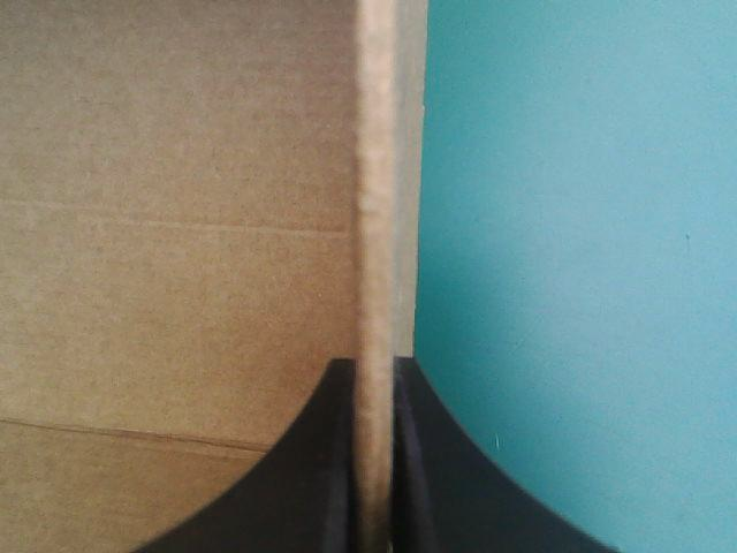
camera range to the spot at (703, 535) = 28.5cm
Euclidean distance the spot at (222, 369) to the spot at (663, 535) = 25.2cm
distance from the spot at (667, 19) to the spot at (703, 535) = 28.9cm
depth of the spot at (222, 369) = 16.9cm
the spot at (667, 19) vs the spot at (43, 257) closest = The spot at (43, 257)
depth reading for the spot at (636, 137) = 33.6cm
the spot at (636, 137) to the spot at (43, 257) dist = 31.1cm
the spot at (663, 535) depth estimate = 29.0cm
